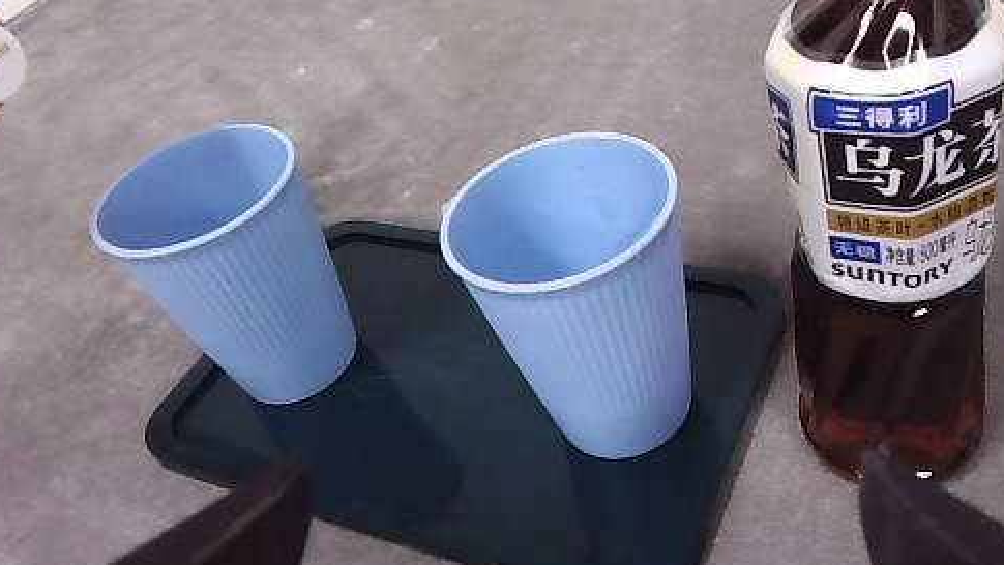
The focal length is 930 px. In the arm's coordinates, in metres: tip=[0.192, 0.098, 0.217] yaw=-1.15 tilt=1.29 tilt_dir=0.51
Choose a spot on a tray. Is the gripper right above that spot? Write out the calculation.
Tray: pixel (431, 452)
Spot straight below the gripper: below the image
Gap right in the image ≈ -0.117 m
Gap up in the image ≈ 0.176 m
Image right, in the arm's axes = (cos(yaw), sin(yaw)) = (cos(-1.15), sin(-1.15)) = (0.408, -0.913)
Image up, in the arm's axes = (-sin(yaw), cos(yaw)) = (0.913, 0.408)
Move = gap right × image right + gap up × image up = -0.117 × (0.408, -0.913) + 0.176 × (0.913, 0.408) = (0.113, 0.179) m
Target = tip + move = (0.192, 0.098) + (0.113, 0.179) = (0.305, 0.277) m
Distance to move = √(0.113² + 0.179²) = 0.212 m
Lined up (within 0.02 m)? 0.212 ≥ 0.02, so no
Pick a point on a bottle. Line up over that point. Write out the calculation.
Bottle: pixel (887, 58)
Spot straight below the gripper: below the image
Gap right in the image ≈ 0.067 m
Gap up in the image ≈ 0.126 m
Image right, in the arm's axes = (cos(yaw), sin(yaw)) = (cos(-1.15), sin(-1.15)) = (0.408, -0.913)
Image up, in the arm's axes = (-sin(yaw), cos(yaw)) = (0.913, 0.408)
Move = gap right × image right + gap up × image up = 0.067 × (0.408, -0.913) + 0.126 × (0.913, 0.408) = (0.142, -0.010) m
Target = tip + move = (0.192, 0.098) + (0.142, -0.010) = (0.334, 0.088) m
Distance to move = √(0.142² + (-0.010)²) = 0.142 m
Lined up already (within 0.02 m)? 0.142 ≥ 0.02, so no
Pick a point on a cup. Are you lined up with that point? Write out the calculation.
Cup: pixel (191, 193)
Spot straight below the gripper: below the image
Gap right in the image ≈ -0.205 m
Gap up in the image ≈ 0.262 m
Image right, in the arm's axes = (cos(yaw), sin(yaw)) = (cos(-1.15), sin(-1.15)) = (0.408, -0.913)
Image up, in the arm's axes = (-sin(yaw), cos(yaw)) = (0.913, 0.408)
Move = gap right × image right + gap up × image up = -0.205 × (0.408, -0.913) + 0.262 × (0.913, 0.408) = (0.156, 0.294) m
Target = tip + move = (0.192, 0.098) + (0.156, 0.294) = (0.348, 0.392) m
Distance to move = √(0.156² + 0.294²) = 0.333 m
Lined up (within 0.02 m)? 0.333 ≥ 0.02, so no
